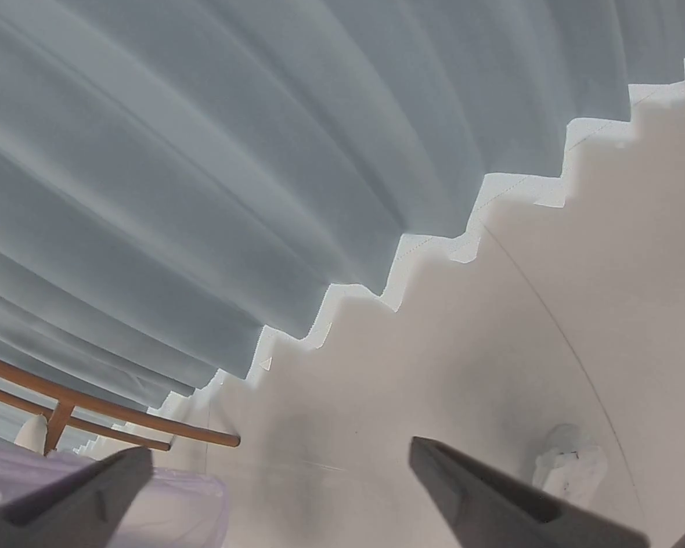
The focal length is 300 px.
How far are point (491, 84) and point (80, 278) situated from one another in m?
0.730

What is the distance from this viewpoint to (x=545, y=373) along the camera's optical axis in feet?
1.229

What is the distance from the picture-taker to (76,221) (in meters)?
0.391

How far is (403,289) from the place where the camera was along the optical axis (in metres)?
0.601

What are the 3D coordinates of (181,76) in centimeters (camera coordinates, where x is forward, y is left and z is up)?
(29.1, 17.9, 24.1)

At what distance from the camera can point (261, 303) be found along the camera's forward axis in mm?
577

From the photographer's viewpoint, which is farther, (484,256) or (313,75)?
(484,256)

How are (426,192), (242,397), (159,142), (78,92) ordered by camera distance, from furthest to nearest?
1. (242,397)
2. (426,192)
3. (159,142)
4. (78,92)

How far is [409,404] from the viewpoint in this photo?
461mm

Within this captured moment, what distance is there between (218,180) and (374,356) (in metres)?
0.414

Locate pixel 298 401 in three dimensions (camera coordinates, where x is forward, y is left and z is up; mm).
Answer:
(574, 85, -258)

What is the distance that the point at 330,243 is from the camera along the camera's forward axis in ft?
1.638

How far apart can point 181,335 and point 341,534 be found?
488mm

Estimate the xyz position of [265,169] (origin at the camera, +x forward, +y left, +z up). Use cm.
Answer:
(39.4, 10.1, 14.4)

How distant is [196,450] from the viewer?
646 mm

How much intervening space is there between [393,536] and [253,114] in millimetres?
616

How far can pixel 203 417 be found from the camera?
0.700m

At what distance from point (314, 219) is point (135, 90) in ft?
1.017

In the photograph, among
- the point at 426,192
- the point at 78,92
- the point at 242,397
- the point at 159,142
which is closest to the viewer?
the point at 78,92

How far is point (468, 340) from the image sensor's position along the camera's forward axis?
0.468 metres

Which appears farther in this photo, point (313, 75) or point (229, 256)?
point (229, 256)

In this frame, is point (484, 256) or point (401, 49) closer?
point (401, 49)

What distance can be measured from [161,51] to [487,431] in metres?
0.635
